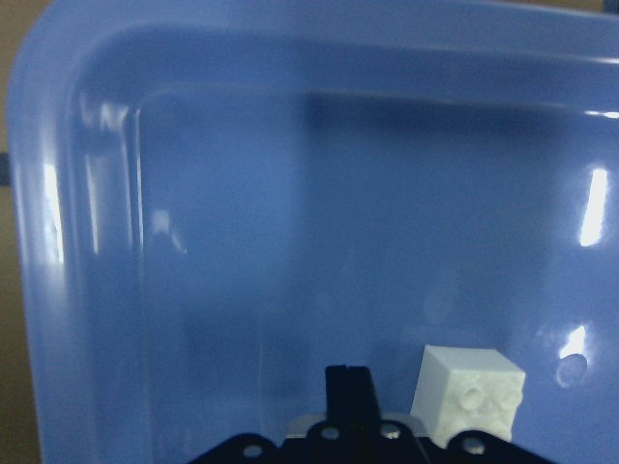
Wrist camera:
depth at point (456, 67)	13.2 centimetres
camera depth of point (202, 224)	14.7 centimetres
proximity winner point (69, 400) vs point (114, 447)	point (69, 400)
